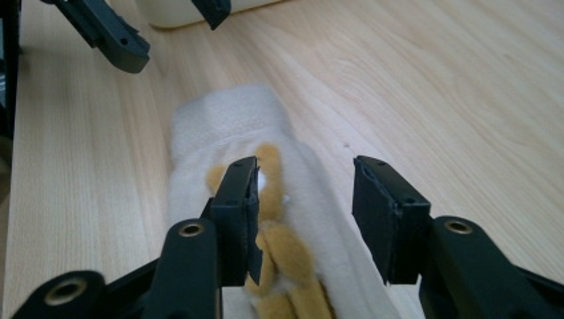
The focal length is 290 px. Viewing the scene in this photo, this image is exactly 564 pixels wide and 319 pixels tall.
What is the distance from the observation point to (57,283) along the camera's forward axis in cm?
5.4

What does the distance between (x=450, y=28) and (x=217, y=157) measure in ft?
0.89

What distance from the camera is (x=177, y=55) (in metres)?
0.27

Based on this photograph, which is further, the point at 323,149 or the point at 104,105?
the point at 104,105

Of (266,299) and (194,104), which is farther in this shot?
(194,104)

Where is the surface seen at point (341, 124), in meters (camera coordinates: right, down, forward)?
(0.047, -0.027, 0.226)

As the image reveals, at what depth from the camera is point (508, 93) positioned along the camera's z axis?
24.0 cm

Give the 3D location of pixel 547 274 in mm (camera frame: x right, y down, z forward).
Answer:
(155, 67, 168)

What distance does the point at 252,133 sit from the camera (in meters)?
0.17

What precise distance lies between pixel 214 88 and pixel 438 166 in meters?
0.19

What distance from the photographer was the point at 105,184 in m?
0.20

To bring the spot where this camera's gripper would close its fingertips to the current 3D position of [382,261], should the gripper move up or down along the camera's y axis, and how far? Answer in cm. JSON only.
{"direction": "down", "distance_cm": 2.1}

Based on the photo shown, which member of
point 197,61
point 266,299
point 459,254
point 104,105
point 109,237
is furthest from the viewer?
point 197,61

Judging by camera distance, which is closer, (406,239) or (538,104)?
(406,239)

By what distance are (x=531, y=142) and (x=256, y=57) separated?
0.762ft

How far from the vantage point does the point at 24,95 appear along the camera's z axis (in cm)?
25.1

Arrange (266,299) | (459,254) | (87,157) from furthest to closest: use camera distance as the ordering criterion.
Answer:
1. (87,157)
2. (266,299)
3. (459,254)

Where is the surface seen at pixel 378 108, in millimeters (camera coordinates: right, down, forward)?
(79, -41, 234)

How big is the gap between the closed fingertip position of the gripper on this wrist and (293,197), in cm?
4.1

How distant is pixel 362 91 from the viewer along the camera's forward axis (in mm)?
244

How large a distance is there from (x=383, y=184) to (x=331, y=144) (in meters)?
0.14

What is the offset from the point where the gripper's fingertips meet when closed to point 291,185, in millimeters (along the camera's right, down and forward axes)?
(-3, 7, 42)

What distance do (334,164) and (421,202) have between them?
0.14 metres

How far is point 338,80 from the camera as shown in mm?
251

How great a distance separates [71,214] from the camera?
19.3 centimetres

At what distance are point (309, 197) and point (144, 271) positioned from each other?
10.1cm

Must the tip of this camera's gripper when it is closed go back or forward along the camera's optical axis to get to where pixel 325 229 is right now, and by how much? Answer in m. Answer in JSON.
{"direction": "forward", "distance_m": 0.037}
